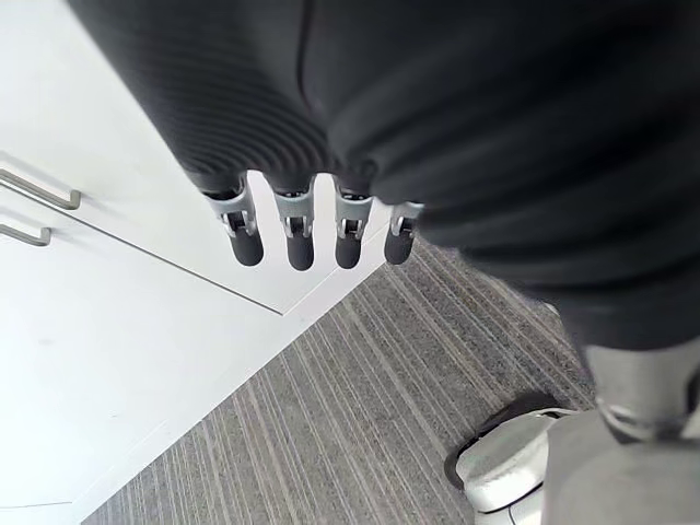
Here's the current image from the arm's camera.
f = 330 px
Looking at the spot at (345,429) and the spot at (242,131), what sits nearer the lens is the spot at (242,131).
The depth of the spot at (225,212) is 11.8 cm.
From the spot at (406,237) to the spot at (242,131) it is 10.7 cm.
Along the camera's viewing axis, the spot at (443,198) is 7.2 cm out.
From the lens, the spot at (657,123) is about 5.1 cm away.
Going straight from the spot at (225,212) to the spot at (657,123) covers 11.5 cm.
